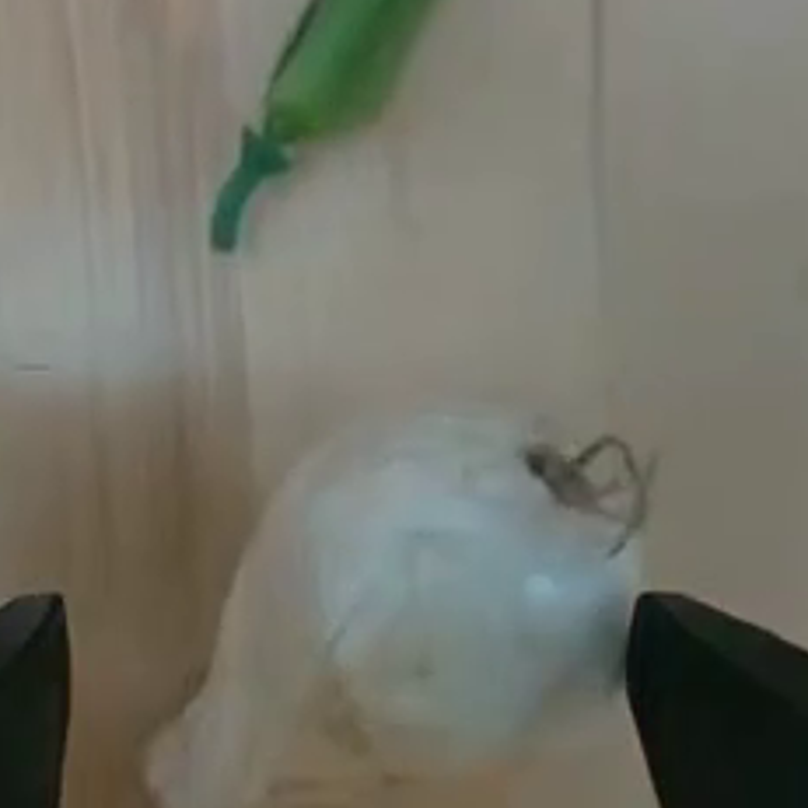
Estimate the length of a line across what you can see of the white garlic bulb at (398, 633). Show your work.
Physical size ≈ 3.5 cm
Edges: (319, 445), (456, 771)
Size in pixels = √((456 - 319)² + (771 - 445)²) = 354 px
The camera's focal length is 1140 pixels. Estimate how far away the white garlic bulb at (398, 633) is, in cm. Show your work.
Depth = focal length × physical size / size in pixels = 1140 × 3.5 / 354 = 11.3 cm
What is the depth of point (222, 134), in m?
0.139
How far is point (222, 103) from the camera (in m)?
0.139
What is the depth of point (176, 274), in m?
0.142
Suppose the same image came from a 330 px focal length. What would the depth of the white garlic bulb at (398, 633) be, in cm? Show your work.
Depth = focal length × physical size / size in pixels = 330 × 3.5 / 354 = 3.3 cm
